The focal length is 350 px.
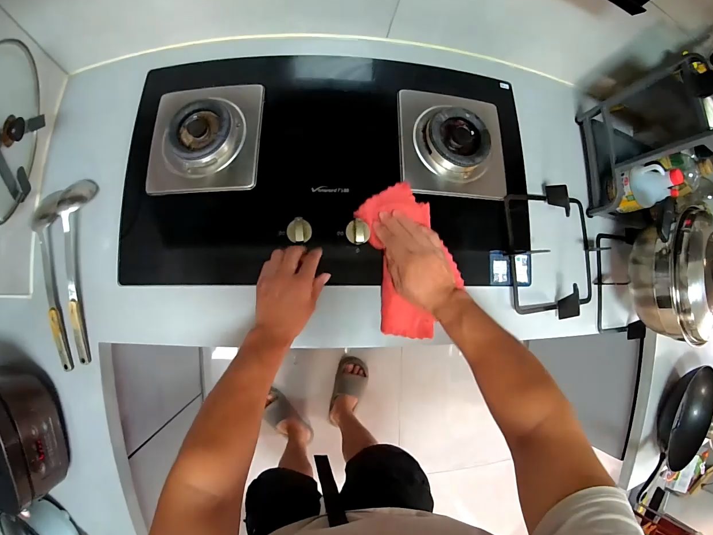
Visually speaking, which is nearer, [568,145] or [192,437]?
[192,437]

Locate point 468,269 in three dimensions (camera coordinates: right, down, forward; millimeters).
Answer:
(194, 1, 593)

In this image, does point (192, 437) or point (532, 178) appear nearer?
point (192, 437)

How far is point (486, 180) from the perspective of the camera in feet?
2.003

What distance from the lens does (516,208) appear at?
23.61 inches

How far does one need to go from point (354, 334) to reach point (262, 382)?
0.848 metres

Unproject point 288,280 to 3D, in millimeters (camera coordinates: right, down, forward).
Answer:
(-94, 18, 481)

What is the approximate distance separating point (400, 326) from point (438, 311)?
0.082 metres

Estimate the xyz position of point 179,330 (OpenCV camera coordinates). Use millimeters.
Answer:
(-301, 103, 540)

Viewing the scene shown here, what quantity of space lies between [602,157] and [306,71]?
70.4cm

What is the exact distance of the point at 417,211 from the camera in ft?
1.891

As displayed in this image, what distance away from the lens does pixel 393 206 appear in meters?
0.571

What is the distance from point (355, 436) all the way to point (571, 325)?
2.495 feet

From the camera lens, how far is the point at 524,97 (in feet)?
2.061

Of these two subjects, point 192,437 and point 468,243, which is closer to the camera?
point 192,437

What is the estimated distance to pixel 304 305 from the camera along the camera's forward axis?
19.03 inches

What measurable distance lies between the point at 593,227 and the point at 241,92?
747mm

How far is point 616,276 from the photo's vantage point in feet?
2.096

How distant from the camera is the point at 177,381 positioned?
1.085 meters

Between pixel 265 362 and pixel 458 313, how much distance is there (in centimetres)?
26.8

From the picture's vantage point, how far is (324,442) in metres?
1.110
